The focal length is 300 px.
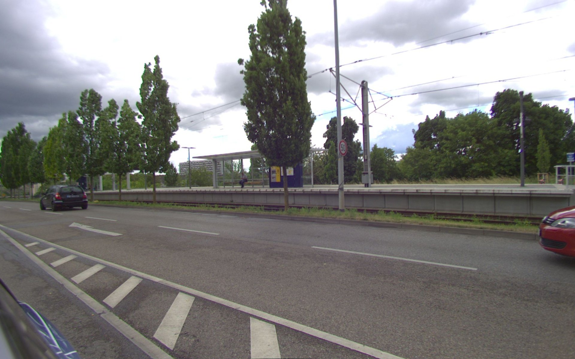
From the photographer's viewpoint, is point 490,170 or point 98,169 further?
point 490,170

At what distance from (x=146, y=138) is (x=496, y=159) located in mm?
34869

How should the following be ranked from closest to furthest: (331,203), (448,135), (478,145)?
1. (331,203)
2. (478,145)
3. (448,135)

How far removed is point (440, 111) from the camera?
126ft

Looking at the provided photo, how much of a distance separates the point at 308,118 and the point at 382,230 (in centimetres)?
612

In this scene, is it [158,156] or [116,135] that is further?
[116,135]

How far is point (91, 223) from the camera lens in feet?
39.2

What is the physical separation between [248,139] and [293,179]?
9031 millimetres

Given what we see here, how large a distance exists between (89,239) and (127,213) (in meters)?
8.29

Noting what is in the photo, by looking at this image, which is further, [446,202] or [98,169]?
[98,169]

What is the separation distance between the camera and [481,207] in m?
13.2

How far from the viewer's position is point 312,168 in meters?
21.1

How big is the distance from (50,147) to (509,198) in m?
41.3

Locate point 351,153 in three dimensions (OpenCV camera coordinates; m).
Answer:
(10.35, -3.65, 45.03)

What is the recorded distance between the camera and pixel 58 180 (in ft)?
111

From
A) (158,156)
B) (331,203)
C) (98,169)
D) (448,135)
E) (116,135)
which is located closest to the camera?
(331,203)

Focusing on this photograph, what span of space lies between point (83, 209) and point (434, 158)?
33.4 m

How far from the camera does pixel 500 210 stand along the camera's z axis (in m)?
12.9

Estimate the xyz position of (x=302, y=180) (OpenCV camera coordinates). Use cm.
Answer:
(140, 14, 2203)

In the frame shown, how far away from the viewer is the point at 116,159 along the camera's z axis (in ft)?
76.0

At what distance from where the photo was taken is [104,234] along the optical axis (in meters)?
9.17

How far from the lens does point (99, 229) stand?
1030cm

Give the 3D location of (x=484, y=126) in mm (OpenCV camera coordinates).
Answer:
(20520, -5190, 30465)
